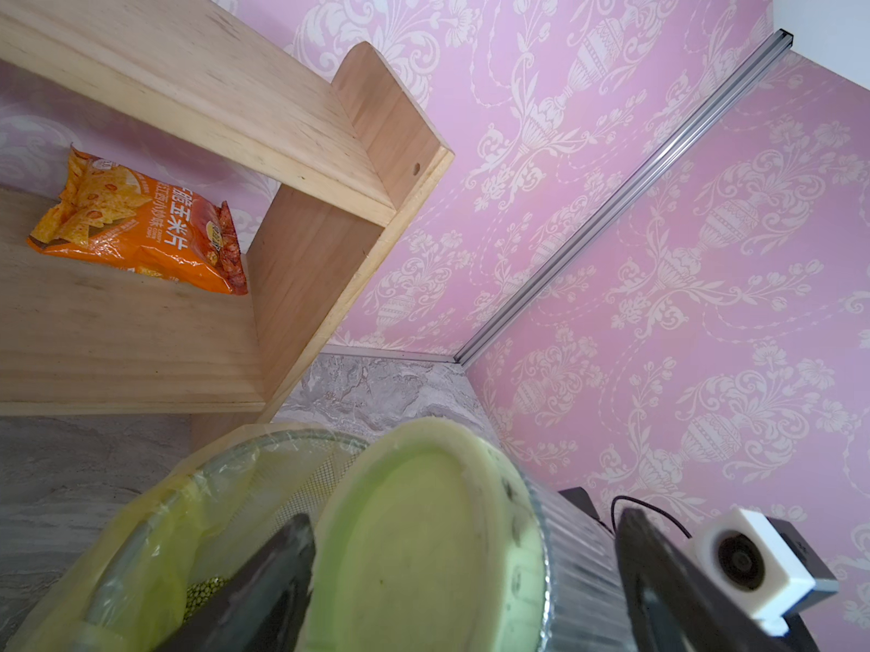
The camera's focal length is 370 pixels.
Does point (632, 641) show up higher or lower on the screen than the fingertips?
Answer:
lower
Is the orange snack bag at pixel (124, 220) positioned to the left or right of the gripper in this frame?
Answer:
left
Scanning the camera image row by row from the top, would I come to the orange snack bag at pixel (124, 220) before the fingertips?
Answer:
yes
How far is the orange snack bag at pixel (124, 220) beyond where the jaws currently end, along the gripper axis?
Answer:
24.9 cm
